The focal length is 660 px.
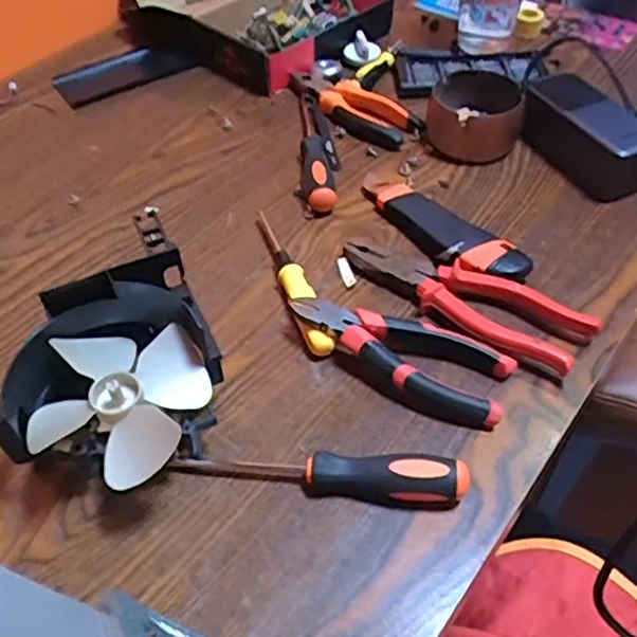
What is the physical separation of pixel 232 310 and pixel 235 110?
265 millimetres

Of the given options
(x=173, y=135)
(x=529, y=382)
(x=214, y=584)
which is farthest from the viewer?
(x=173, y=135)

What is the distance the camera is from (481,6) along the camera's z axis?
71.1 centimetres

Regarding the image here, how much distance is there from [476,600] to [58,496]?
16.29 inches

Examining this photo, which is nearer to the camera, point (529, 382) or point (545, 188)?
point (529, 382)

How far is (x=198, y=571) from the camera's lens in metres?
0.382

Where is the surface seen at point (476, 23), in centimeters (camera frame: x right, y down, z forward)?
(17.4, -32.3, 72.9)

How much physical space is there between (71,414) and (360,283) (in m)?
0.241

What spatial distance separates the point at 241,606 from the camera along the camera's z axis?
1.209 ft

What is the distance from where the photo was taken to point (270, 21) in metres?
0.763

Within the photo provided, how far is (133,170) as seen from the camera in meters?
0.615

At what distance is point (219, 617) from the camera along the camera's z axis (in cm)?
36.5

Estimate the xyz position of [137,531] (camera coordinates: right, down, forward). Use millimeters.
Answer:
(-109, 128, 397)

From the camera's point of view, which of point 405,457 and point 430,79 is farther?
point 430,79

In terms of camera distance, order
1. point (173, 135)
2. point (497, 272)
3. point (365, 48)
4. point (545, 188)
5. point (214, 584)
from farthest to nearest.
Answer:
1. point (365, 48)
2. point (173, 135)
3. point (545, 188)
4. point (497, 272)
5. point (214, 584)

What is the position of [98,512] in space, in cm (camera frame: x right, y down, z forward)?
(-13.3, 11.8, 40.4)

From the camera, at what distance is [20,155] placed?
648 millimetres

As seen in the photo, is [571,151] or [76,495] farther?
[571,151]

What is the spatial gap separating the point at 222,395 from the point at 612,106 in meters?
0.426

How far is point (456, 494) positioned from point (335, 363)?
0.130 metres

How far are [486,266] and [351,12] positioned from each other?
374 millimetres

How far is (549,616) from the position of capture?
0.595 m

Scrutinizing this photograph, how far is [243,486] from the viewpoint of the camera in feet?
1.357
